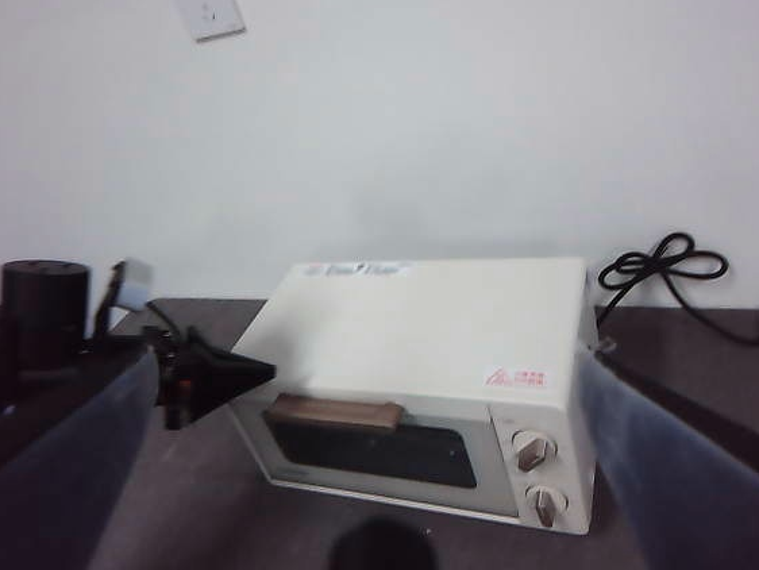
The planar move that aligns the end effector with the oven is 5.3 cm right and 23.9 cm down.
To be level with the oven, the gripper must still advance 34.7 cm.
